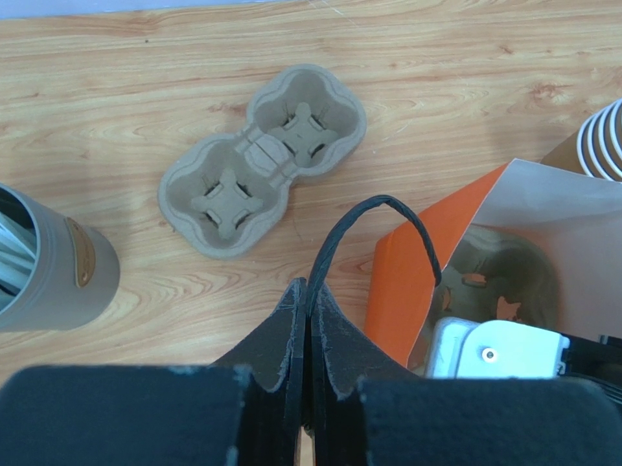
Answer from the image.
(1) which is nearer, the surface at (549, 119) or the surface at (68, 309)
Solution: the surface at (68, 309)
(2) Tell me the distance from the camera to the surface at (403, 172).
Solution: roughly 18.7 inches
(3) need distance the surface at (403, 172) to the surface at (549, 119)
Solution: roughly 8.0 inches
